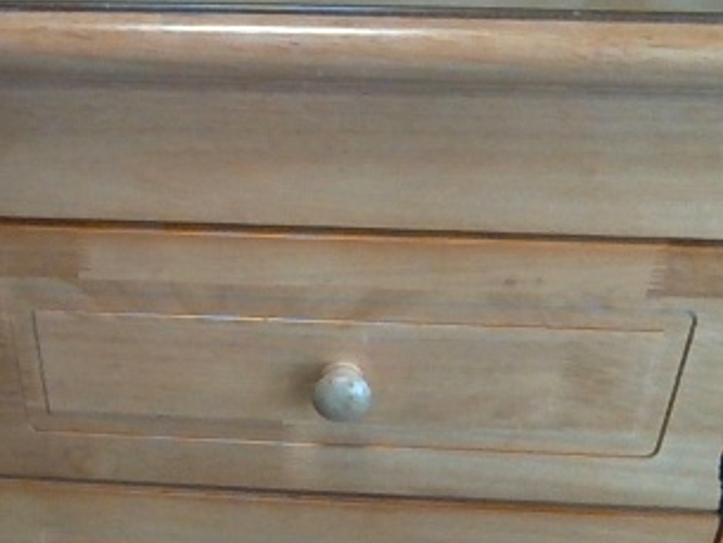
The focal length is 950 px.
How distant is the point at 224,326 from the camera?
0.40m

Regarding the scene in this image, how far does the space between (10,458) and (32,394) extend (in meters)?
0.04

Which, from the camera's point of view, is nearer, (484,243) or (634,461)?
(484,243)

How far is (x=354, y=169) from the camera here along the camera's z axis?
0.36 meters

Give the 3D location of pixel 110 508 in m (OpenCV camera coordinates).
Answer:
(-0.124, 0.118, 0.458)

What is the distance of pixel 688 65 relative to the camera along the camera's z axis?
13.09 inches

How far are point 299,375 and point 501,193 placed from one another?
120mm

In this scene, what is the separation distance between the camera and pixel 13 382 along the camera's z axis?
16.32 inches

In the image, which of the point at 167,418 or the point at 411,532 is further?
the point at 411,532

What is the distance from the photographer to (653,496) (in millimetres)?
461

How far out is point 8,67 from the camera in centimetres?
32.1

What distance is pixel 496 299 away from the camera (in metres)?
0.40

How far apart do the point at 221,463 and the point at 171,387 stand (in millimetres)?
50

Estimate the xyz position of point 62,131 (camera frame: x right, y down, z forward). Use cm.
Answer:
(-11.3, -5.3, 34.6)

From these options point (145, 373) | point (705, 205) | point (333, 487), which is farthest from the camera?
point (333, 487)

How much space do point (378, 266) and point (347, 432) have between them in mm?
91

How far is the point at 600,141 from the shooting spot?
1.173ft

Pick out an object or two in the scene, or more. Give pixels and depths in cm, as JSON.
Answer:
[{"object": "shut drawer", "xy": [347, 368], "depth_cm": 40.9}]
